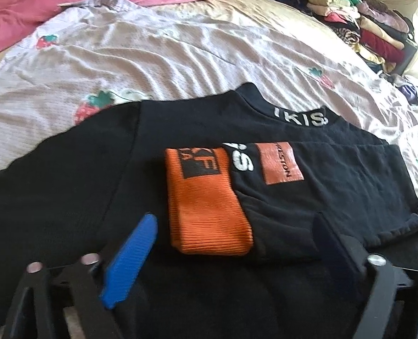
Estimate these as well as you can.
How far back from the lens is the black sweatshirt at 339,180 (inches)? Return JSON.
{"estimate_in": 8.0}
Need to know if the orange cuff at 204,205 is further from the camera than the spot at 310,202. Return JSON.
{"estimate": false}
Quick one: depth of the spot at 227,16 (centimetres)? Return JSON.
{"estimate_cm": 57.4}
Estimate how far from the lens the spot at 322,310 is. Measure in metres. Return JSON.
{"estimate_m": 0.119}
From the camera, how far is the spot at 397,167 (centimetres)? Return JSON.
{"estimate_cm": 23.4}
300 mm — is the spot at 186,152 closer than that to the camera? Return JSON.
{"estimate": true}
